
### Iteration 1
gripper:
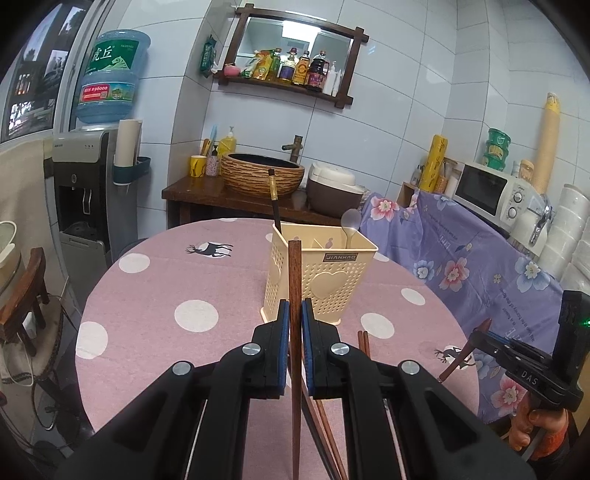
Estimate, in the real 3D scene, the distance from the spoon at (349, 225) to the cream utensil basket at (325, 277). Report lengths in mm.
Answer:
around 100 millimetres
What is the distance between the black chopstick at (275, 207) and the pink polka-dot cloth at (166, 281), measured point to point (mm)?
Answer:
around 247 millimetres
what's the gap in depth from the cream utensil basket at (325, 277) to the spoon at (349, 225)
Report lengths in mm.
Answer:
around 51 millimetres
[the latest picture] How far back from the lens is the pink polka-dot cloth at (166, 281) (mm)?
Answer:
around 360 millimetres
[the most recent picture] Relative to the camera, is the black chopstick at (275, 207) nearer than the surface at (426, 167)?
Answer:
yep

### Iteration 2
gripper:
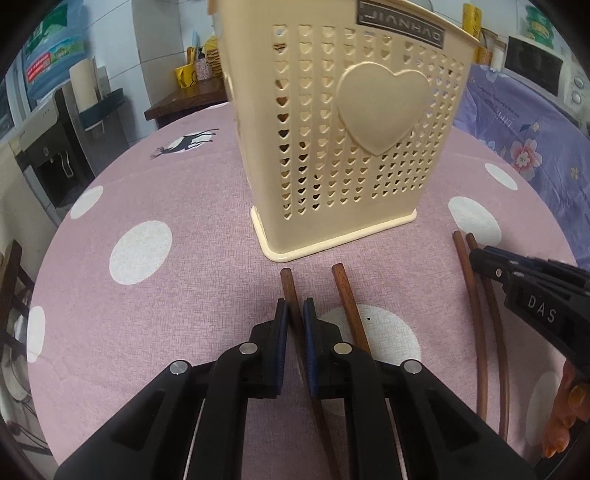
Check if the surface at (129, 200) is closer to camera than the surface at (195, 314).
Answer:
nope
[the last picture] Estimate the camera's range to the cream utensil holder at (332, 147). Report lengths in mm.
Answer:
around 95 millimetres
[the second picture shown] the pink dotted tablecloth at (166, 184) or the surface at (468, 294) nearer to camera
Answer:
the surface at (468, 294)

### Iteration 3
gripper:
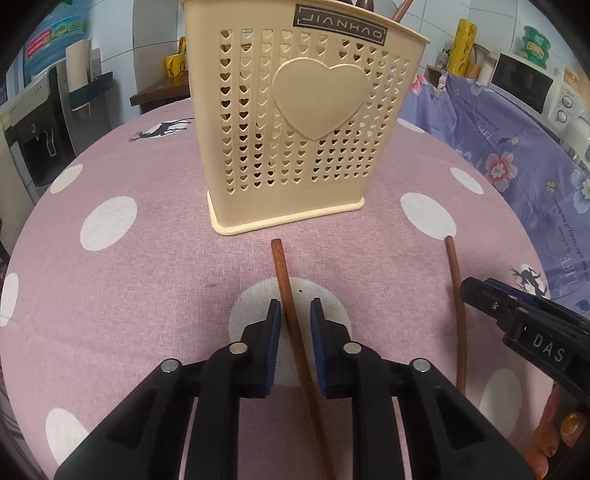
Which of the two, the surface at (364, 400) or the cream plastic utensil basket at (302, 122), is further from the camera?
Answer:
the cream plastic utensil basket at (302, 122)
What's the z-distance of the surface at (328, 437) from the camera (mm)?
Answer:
around 87 millimetres
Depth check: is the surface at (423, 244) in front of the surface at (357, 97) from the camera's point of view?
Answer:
nope

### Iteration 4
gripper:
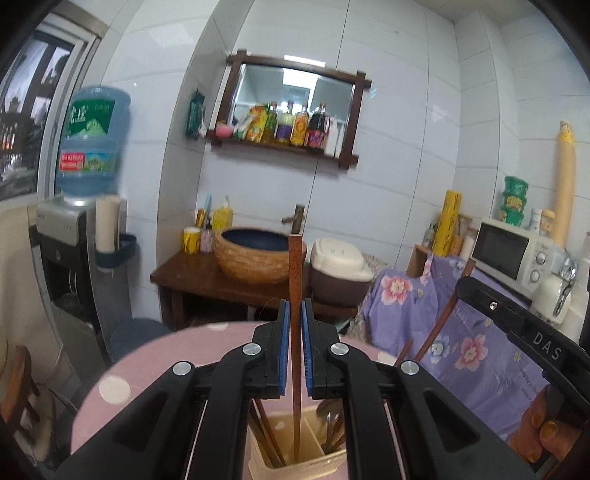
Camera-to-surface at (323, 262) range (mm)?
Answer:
around 744 millimetres
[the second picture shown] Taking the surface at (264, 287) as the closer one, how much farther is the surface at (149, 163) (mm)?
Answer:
around 116 millimetres
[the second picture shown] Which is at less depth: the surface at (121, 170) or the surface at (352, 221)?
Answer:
the surface at (352, 221)
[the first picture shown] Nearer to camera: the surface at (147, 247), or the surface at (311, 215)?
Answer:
the surface at (147, 247)
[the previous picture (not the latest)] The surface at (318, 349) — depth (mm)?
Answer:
around 86 millimetres
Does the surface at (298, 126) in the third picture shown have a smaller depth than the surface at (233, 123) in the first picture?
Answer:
yep
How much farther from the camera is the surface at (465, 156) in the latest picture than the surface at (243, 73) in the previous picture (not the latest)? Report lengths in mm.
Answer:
944 millimetres
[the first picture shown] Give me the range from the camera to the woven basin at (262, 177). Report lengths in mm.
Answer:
around 836 millimetres
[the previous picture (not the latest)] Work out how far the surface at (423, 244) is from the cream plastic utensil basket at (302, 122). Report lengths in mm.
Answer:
around 144 millimetres
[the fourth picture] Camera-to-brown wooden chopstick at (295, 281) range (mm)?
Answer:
around 109 millimetres
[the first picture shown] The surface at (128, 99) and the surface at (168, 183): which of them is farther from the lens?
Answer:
the surface at (168, 183)
